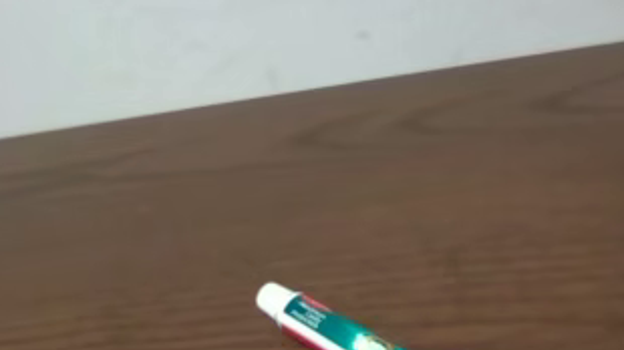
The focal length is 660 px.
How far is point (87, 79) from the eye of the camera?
0.62m

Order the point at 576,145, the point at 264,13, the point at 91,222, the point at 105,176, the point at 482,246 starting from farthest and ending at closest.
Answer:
1. the point at 264,13
2. the point at 105,176
3. the point at 91,222
4. the point at 576,145
5. the point at 482,246

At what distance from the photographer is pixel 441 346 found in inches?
12.53

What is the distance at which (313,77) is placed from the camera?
2.022 ft

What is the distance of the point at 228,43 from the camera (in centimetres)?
60.0

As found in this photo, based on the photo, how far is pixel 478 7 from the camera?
58.0cm

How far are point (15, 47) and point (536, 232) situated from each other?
0.48m

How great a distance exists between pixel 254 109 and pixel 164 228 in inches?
7.12

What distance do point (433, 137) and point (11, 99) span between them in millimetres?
399

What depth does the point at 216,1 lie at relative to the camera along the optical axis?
581mm

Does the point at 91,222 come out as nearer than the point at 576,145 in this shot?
No

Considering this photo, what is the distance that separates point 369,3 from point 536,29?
0.15 m

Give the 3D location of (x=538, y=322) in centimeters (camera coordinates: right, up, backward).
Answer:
(11.4, -7.5, -32.0)

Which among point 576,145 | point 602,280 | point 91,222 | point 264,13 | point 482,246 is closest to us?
point 602,280

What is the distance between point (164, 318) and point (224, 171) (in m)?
0.16

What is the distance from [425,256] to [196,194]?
0.19 m

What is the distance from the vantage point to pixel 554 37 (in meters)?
0.59

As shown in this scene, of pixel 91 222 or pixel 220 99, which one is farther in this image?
pixel 220 99

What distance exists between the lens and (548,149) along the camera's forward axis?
18.02 inches

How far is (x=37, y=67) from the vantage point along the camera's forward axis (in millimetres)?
614

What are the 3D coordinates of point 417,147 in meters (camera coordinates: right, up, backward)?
(0.081, 0.020, -0.494)

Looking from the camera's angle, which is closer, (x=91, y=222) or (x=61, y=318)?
(x=61, y=318)

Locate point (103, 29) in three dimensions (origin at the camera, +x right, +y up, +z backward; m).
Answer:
(-0.184, 0.129, -0.595)
